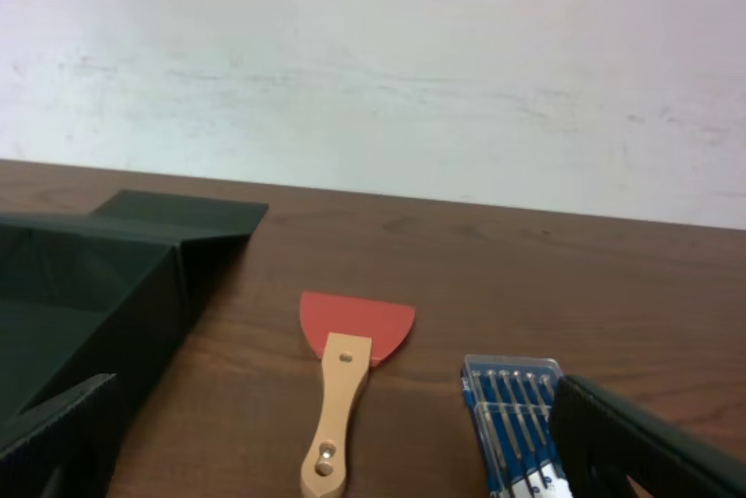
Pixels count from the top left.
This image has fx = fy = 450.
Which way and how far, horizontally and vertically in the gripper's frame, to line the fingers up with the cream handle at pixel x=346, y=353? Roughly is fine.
It's 1 centimeter to the right and 14 centimeters down in the gripper's frame.
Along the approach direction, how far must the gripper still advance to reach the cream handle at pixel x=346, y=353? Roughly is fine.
19 centimeters from the fingertips.
